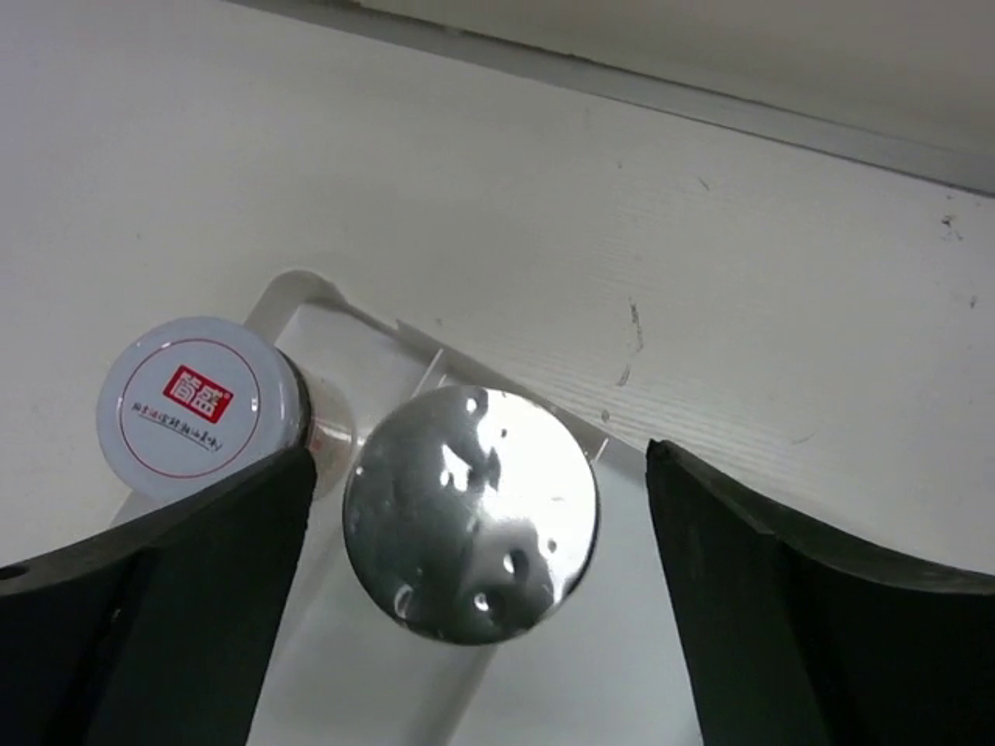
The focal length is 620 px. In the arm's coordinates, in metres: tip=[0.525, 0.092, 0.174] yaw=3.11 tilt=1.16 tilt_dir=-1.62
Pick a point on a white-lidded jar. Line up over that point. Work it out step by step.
White-lidded jar: at (202, 397)
Where the gripper would land: (479, 456)
Gap right in the image ≈ -0.088 m
Gap up in the image ≈ 0.026 m
Image right, in the arm's axes = (cos(yaw), sin(yaw)) = (cos(3.11), sin(3.11)) = (-1.000, 0.032)
Image up, in the arm's axes = (-sin(yaw), cos(yaw)) = (-0.032, -1.000)
Move = gap right * image right + gap up * image up = -0.088 * (-1.000, 0.032) + 0.026 * (-0.032, -1.000) = (0.087, -0.029) m
Target = tip + move = (0.525, 0.092) + (0.087, -0.029) = (0.612, 0.063) m
Distance to move = sqrt(0.087^2 + (-0.029)^2) = 0.092 m
Lined up before the move (within 0.02 m)? 0.092 >= 0.02, so no
